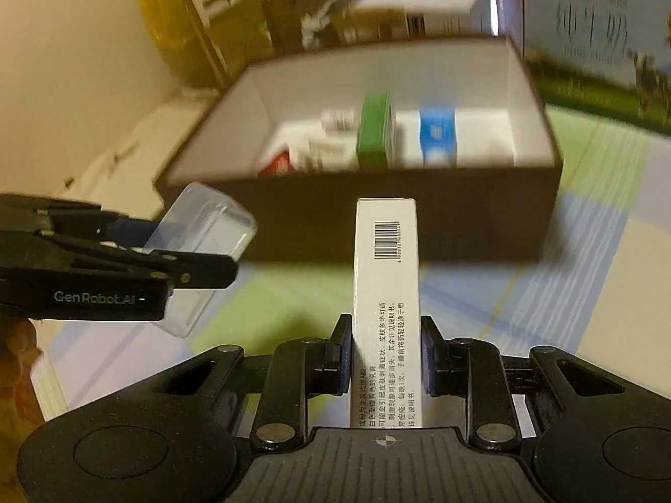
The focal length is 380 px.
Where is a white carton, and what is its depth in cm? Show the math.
Position in the image: (387, 360)
Edge pixels: (353, 312), (419, 314)
Span in the image = sqrt((419 - 353)^2 + (314 - 312)^2) = 66 px
Physical span ≈ 2.2 cm
Depth = focal length * physical span / span in the image = 380 * 2.2 / 66 = 12.7 cm
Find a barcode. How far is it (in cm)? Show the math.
Position in the image: (387, 230)
Edge pixels: (387, 221), (387, 259)
Span in the image = 259 - 221 = 38 px
Physical span ≈ 1.5 cm
Depth = focal length * physical span / span in the image = 380 * 1.5 / 38 = 15.0 cm
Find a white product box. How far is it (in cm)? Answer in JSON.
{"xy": [437, 8], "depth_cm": 43.2}
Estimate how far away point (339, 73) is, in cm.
44.8
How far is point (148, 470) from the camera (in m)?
0.041
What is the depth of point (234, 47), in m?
1.089
